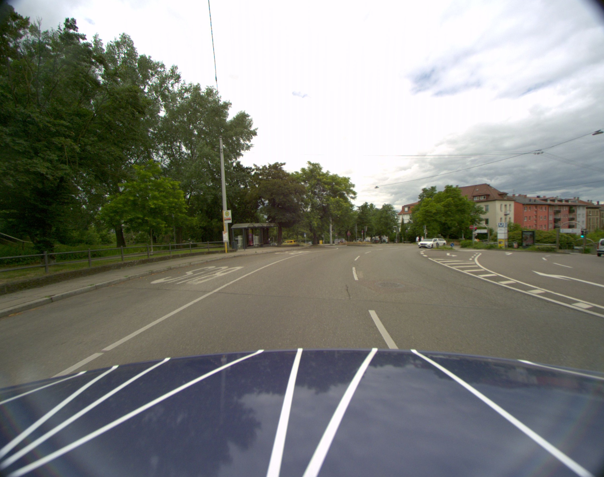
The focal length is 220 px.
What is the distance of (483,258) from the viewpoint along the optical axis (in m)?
18.2

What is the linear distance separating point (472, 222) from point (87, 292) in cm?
6369

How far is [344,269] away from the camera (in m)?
11.0

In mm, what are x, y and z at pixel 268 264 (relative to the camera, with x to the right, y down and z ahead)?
(-1894, 1477, 12345)

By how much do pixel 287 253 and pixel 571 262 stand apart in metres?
21.1

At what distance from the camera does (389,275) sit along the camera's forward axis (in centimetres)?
945

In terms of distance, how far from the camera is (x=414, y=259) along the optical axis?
15.7 meters

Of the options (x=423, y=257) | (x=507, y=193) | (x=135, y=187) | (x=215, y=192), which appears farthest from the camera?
(x=507, y=193)

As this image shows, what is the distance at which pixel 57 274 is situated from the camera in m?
7.78

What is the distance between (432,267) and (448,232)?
44.4 m

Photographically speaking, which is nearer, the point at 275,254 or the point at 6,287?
the point at 6,287

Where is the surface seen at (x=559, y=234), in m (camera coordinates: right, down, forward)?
(35.65, -0.48, 30.86)

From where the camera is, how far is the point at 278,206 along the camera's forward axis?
96.2 ft

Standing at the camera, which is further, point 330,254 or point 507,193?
point 507,193

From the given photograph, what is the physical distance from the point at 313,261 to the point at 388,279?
6.14 m

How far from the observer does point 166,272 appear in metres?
9.84

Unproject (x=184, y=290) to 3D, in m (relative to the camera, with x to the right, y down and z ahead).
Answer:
(-3.73, 1.63, 6.96)

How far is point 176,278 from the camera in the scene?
28.7ft

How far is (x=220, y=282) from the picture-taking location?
8.08 m

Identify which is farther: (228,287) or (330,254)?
(330,254)

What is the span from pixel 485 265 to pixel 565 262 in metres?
7.96

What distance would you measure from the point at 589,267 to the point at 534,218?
78472 mm

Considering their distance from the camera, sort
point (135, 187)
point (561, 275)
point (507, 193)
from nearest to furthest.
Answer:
point (561, 275) < point (135, 187) < point (507, 193)
